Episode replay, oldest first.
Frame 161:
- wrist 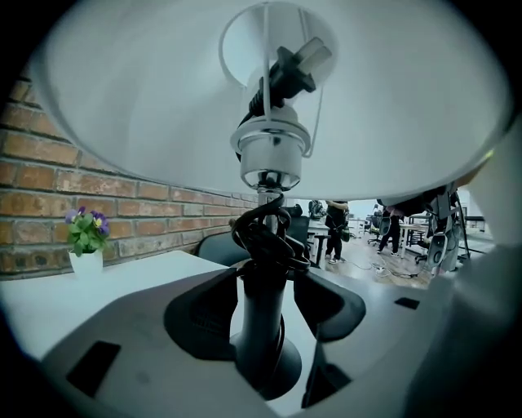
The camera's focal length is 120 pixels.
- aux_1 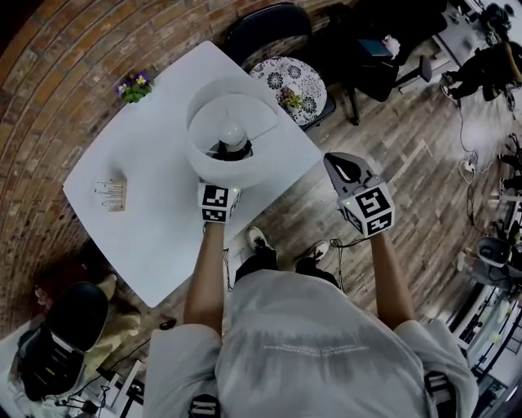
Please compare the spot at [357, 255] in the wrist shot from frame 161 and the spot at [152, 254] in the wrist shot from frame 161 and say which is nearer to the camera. the spot at [152, 254] in the wrist shot from frame 161
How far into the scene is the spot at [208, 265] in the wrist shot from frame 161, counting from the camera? 0.34 m
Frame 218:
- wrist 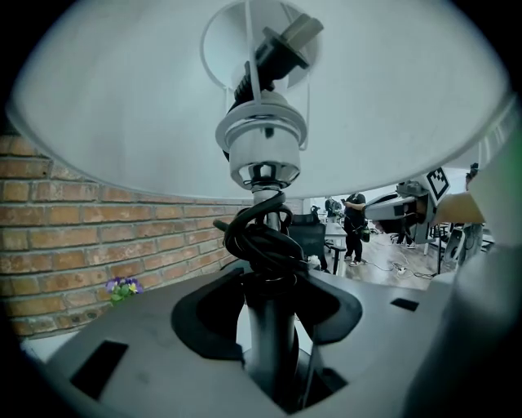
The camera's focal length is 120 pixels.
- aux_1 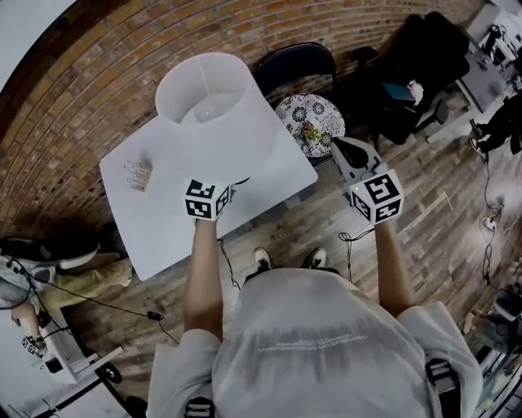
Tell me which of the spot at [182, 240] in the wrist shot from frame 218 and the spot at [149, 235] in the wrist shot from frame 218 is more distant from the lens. the spot at [182, 240] in the wrist shot from frame 218
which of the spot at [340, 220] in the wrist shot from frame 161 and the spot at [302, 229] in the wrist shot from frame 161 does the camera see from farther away the spot at [340, 220] in the wrist shot from frame 161
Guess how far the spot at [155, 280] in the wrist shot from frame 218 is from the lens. 0.32 m
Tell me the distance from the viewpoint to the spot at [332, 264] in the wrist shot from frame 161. 1.98 m
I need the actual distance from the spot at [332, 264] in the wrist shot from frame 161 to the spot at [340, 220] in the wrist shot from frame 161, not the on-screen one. 0.82 m
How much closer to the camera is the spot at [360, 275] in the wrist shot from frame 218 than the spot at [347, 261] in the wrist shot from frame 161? 0.60 m
